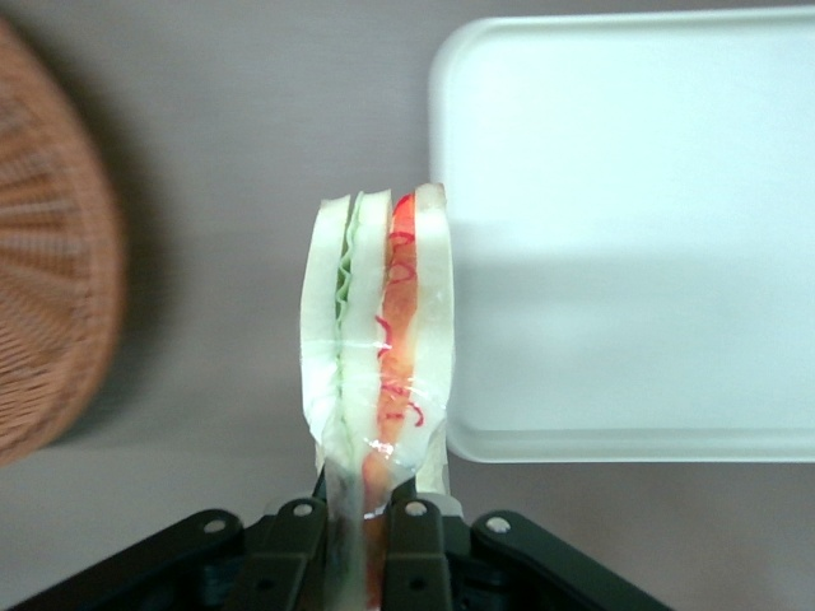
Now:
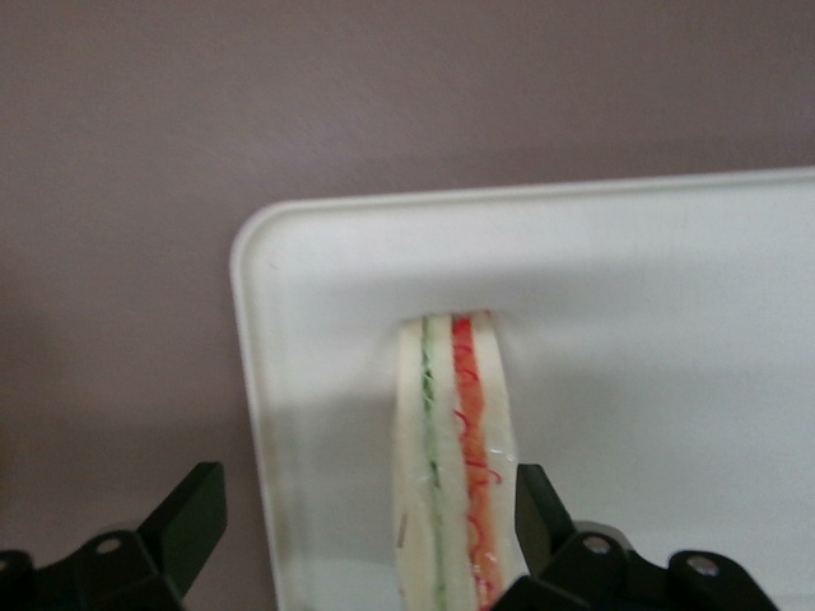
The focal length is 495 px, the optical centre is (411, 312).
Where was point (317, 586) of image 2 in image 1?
[476, 399]
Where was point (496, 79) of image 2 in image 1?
out of view
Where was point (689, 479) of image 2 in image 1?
out of view
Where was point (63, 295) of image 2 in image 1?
[274, 107]
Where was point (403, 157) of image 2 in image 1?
out of view
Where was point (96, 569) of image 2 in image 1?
on the gripper
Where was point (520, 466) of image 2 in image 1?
on the gripper
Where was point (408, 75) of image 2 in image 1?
out of view
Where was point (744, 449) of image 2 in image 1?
out of view
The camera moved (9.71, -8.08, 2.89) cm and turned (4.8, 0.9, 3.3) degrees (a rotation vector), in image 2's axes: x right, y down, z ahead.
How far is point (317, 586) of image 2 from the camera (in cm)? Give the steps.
In image 1: (476, 399)
Lens distortion: small
Without the rotation = (476, 399) rotated by (-4.8, -0.9, -3.3) degrees = (475, 438)
Parallax in x = 475 - 317 = 158 px
Pixels from centre = 475 - 411 = 64 px
Depth = (focal length * move right - pixels from centre * move ahead) / parallax = (495 * 9.71 - 64 * 2.89) / 158 = (4806.45 - 184.96) / 158 = 4621.49 / 158 = 29.2 cm
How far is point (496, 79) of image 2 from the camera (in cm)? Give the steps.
In image 1: out of view, so can't triangulate
Depth by eye: about 24.0 cm
